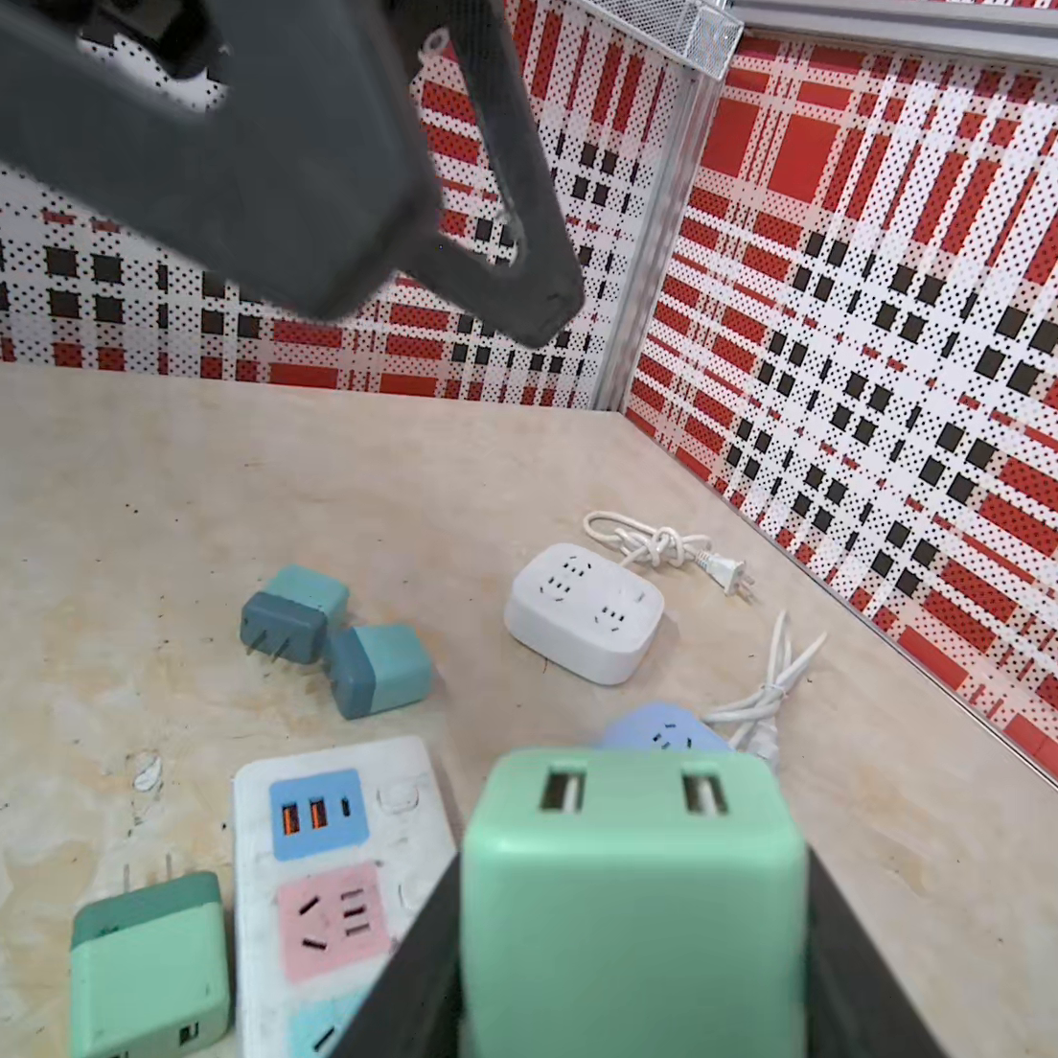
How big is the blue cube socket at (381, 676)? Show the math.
Physical span ≈ 4.3 cm
Opposite edges: (368, 627), (390, 708)
Span in the image = √((390 - 368)² + (708 - 627)²) = 84 px
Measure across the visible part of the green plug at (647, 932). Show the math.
Physical span ≈ 3.9 cm
Opposite edges: (460, 931), (806, 933)
Span in the image = √((806 - 460)² + (933 - 931)²) = 346 px
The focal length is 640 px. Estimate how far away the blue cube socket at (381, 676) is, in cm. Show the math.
Depth = focal length × physical span / span in the image = 640 × 4.3 / 84 = 32.8 cm
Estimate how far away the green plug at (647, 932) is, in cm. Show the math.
Depth = focal length × physical span / span in the image = 640 × 3.9 / 346 = 7.2 cm
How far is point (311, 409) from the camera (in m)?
0.610
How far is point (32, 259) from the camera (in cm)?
53.3
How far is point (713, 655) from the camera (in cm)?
48.9
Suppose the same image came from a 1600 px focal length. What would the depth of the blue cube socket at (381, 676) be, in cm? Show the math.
Depth = focal length × physical span / span in the image = 1600 × 4.3 / 84 = 81.9 cm
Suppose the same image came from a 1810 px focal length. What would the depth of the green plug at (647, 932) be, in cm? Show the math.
Depth = focal length × physical span / span in the image = 1810 × 3.9 / 346 = 20.4 cm
